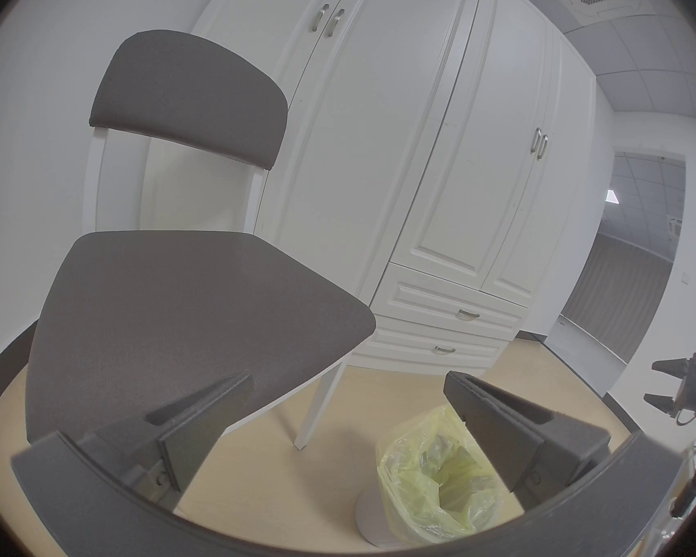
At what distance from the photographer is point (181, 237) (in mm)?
299

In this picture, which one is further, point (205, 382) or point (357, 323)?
point (357, 323)

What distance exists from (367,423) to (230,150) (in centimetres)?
79.8

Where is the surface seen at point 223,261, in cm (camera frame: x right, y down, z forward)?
(-18.3, -2.4, 28.3)

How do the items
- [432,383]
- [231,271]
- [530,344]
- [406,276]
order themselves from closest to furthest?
[231,271] < [406,276] < [432,383] < [530,344]

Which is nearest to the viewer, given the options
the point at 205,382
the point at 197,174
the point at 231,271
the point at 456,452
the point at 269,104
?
the point at 205,382

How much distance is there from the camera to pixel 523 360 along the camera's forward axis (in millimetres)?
1291

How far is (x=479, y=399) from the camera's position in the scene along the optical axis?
6.5cm

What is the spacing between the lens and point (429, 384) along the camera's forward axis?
82.7cm

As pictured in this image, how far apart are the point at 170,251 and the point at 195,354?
0.20 metres

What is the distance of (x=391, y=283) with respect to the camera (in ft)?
2.16

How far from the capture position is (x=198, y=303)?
0.602ft

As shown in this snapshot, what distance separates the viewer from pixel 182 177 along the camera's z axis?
17.85 inches

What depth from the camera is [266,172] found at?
0.49m

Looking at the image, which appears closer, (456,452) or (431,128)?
(456,452)

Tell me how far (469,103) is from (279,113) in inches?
21.30

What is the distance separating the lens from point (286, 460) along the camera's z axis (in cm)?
40.5

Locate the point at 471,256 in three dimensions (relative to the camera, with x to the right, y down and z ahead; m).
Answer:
(0.421, -0.073, 0.660)

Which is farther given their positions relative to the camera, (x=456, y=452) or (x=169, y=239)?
(x=456, y=452)

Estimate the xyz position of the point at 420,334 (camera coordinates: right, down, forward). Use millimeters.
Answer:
(274, 210, 764)

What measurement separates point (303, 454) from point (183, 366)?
19.40 inches

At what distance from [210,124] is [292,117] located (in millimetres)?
233

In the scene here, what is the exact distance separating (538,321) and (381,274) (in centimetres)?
214.6
